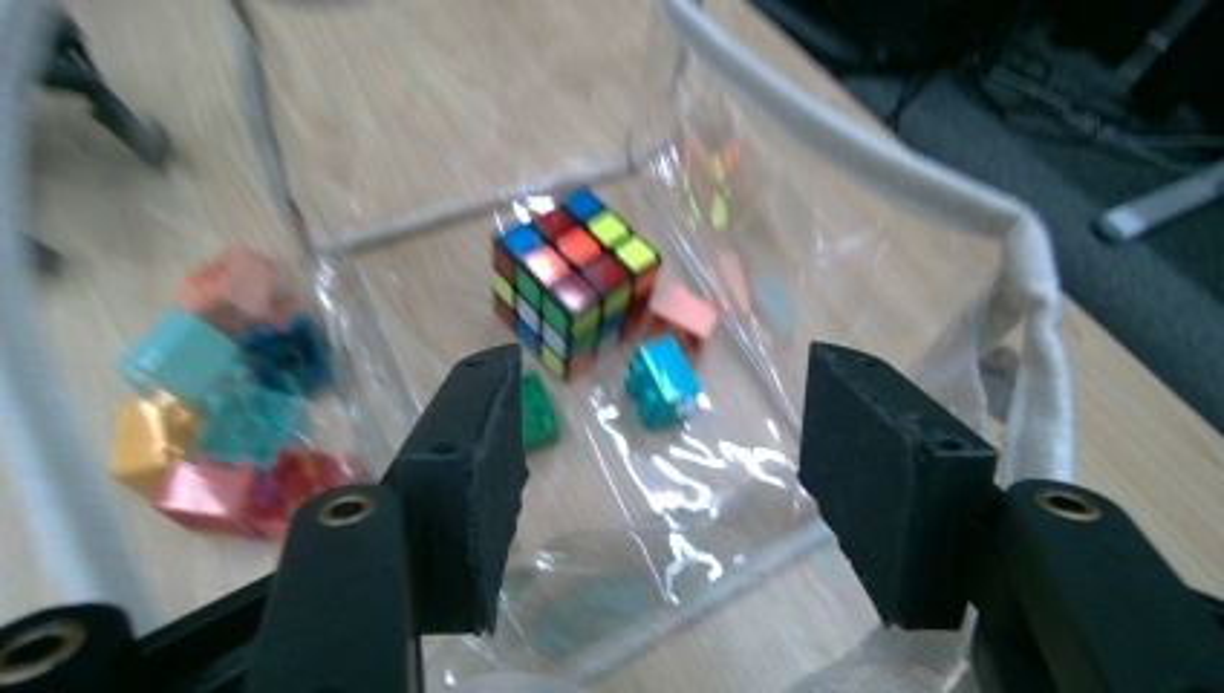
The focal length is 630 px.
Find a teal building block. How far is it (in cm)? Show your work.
Location: (659, 382)
Edges: (644, 343), (678, 420)
Size in pixels = √((678 − 644)² + (420 − 343)²) = 84 px
Real size ≈ 3.9 cm
Depth = focal length × real size ÷ size in pixels = 630 × 3.9 ÷ 84 = 29.2 cm
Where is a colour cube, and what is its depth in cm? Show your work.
Location: (575, 267)
Edges: (515, 328), (621, 222)
Size in pixels = √((621 − 515)² + (328 − 222)²) = 150 px
Real size ≈ 7.2 cm
Depth = focal length × real size ÷ size in pixels = 630 × 7.2 ÷ 150 = 30.2 cm
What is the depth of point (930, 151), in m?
1.477
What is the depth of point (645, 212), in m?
0.374
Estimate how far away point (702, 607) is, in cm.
25.9
